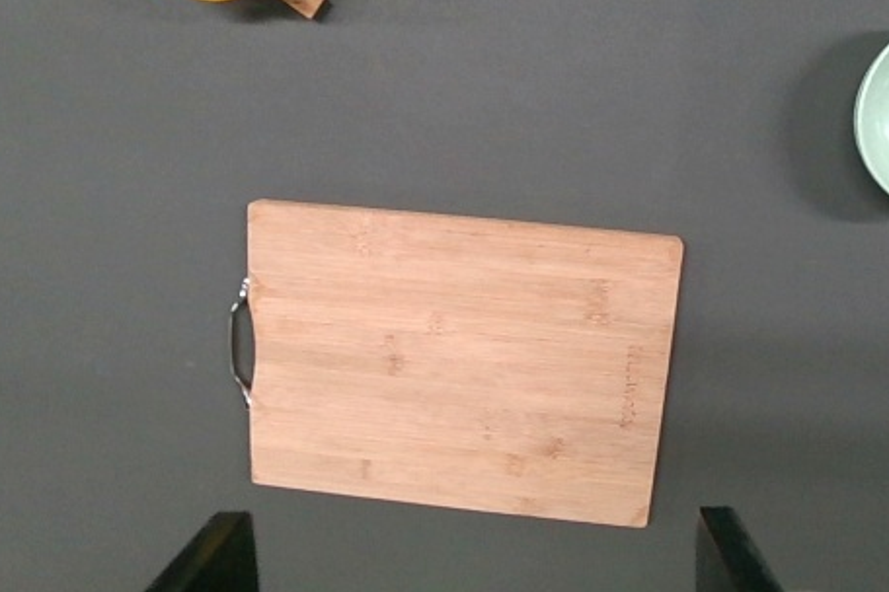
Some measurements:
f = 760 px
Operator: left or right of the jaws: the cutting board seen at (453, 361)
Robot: Left.
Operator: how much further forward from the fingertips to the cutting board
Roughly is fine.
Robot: Approximately 17 inches.
